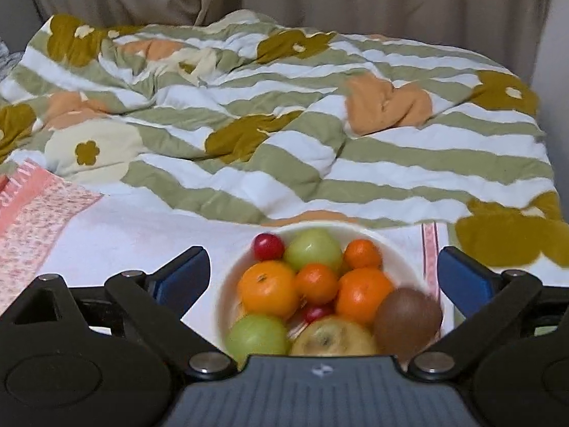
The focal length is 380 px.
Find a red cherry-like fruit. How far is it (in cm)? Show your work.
Pixel: (268, 245)
Edges: (251, 248), (284, 244)
Size in the image = sqrt((284 - 251)^2 + (248 - 244)^2) = 33 px
Actual size ≈ 3.2 cm
Distance from the camera = focal length * actual size / size in the image = 380 * 3.2 / 33 = 36.8 cm
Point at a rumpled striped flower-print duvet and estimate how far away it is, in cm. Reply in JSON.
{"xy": [264, 132], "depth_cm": 82.0}
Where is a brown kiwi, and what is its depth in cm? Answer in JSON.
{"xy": [406, 322], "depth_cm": 27.7}
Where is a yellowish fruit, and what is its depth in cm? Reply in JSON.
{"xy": [332, 338], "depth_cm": 27.0}
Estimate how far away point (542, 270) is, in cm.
46.2
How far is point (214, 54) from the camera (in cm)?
111.7
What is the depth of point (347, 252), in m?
0.367
